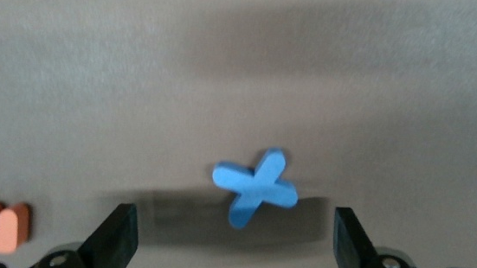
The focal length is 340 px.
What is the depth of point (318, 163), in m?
0.15
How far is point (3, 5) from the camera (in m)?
0.14
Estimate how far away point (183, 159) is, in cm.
15.2
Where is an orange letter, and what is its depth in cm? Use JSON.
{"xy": [2, 224], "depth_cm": 14.6}
